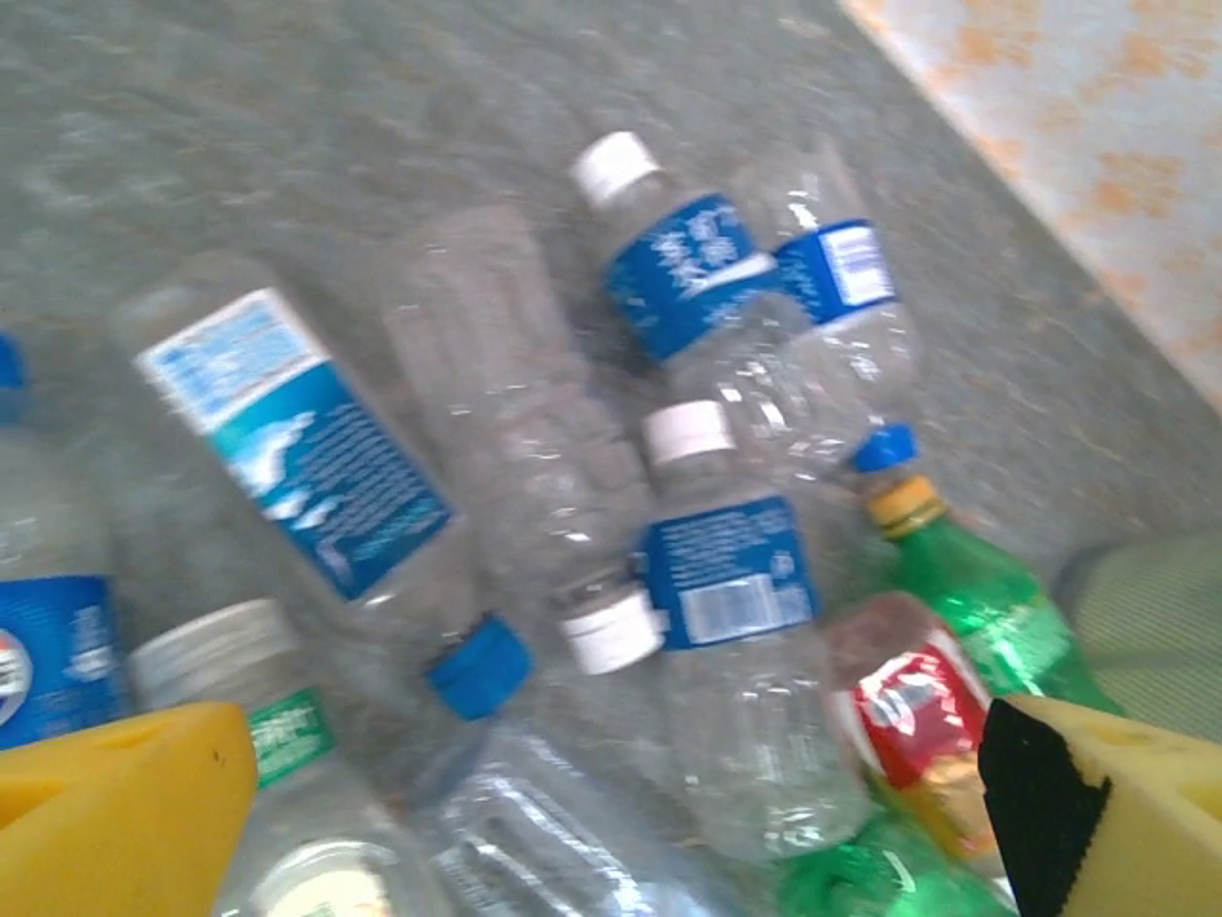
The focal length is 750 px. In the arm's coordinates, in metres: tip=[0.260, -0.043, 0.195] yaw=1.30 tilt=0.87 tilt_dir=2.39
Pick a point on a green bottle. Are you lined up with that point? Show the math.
Green bottle: pixel (982, 591)
Where the gripper would land if lowered vertically: (352, 707)
Offset right in the picture ≈ 0.250 m
Offset up in the picture ≈ 0.046 m
Picture right, in the arm's axes = (cos(yaw), sin(yaw)) = (cos(1.30), sin(1.30)) = (0.267, 0.964)
Picture up, in the arm's axes = (-sin(yaw), cos(yaw)) = (-0.964, 0.267)
Move = offset right * picture right + offset up * picture up = 0.250 * (0.267, 0.964) + 0.046 * (-0.964, 0.267) = (0.022, 0.253) m
Target = tip + move = (0.260, -0.043) + (0.022, 0.253) = (0.282, 0.210) m
Distance to move = sqrt(0.022^2 + 0.253^2) = 0.254 m
Lined up (within 0.02 m)? 0.254 >= 0.02, so no
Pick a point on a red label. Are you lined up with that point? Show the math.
Red label: pixel (923, 707)
Where the gripper would land if lowered vertically: (352, 707)
Offset right in the picture ≈ 0.196 m
Offset up in the picture ≈ -0.002 m
Picture right, in the arm's axes = (cos(yaw), sin(yaw)) = (cos(1.30), sin(1.30)) = (0.267, 0.964)
Picture up, in the arm's axes = (-sin(yaw), cos(yaw)) = (-0.964, 0.267)
Move = offset right * picture right + offset up * picture up = 0.196 * (0.267, 0.964) + (-0.002) * (-0.964, 0.267) = (0.054, 0.188) m
Target = tip + move = (0.260, -0.043) + (0.054, 0.188) = (0.314, 0.145) m
Distance to move = sqrt(0.054^2 + 0.188^2) = 0.196 m
Lined up (within 0.02 m)? 0.196 >= 0.02, so no
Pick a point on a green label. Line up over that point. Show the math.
Green label: pixel (291, 734)
Where the gripper would land if lowered vertically: (352, 707)
Offset right in the picture ≈ -0.023 m
Offset up in the picture ≈ -0.005 m
Picture right, in the arm's axes = (cos(yaw), sin(yaw)) = (cos(1.30), sin(1.30)) = (0.267, 0.964)
Picture up, in the arm's axes = (-sin(yaw), cos(yaw)) = (-0.964, 0.267)
Move = offset right * picture right + offset up * picture up = -0.023 * (0.267, 0.964) + (-0.005) * (-0.964, 0.267) = (-0.001, -0.024) m
Target = tip + move = (0.260, -0.043) + (-0.001, -0.024) = (0.259, -0.067) m
Distance to move = sqrt((-0.001)^2 + (-0.024)^2) = 0.024 m
Already lined up (within 0.02 m)? 0.024 >= 0.02, so no
